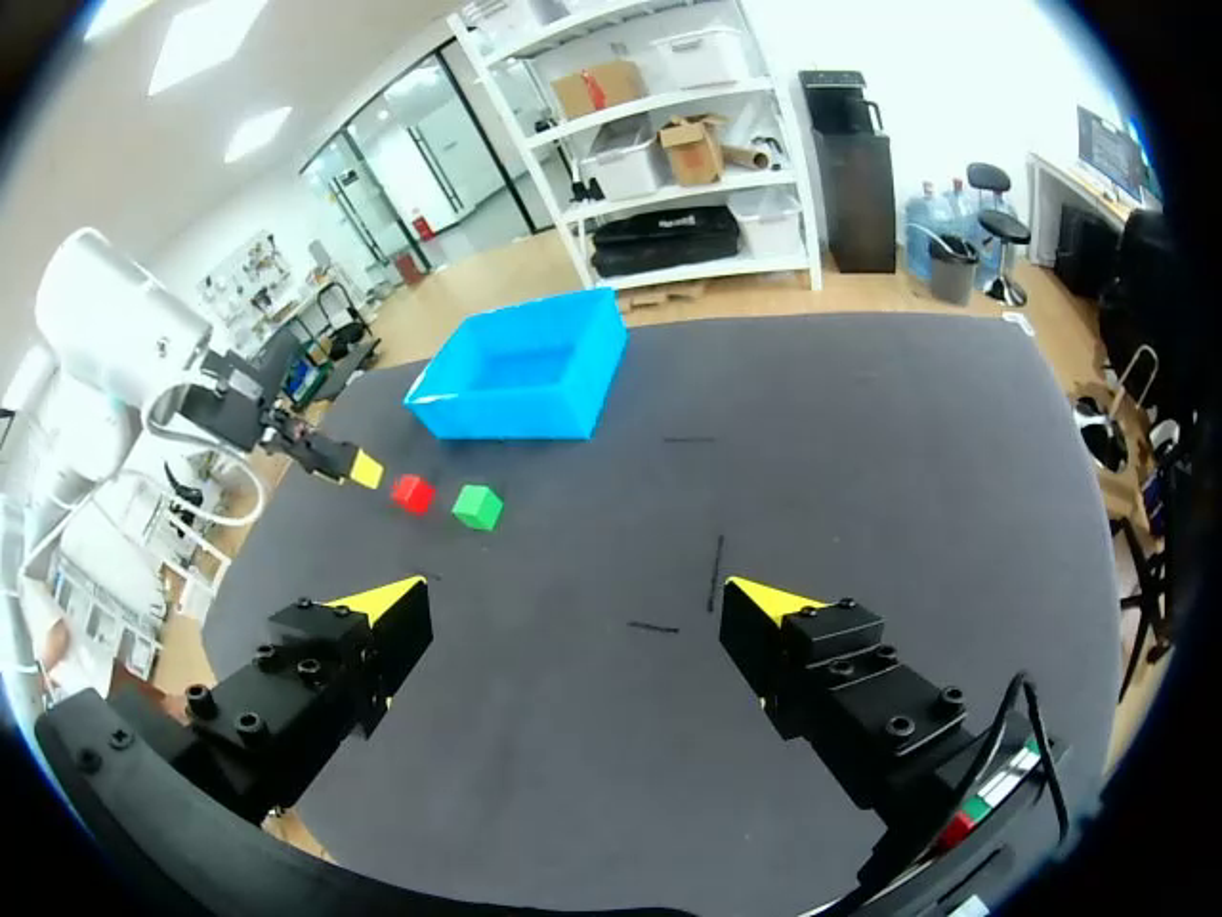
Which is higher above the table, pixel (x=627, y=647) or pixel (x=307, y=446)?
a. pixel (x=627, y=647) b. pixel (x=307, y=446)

b

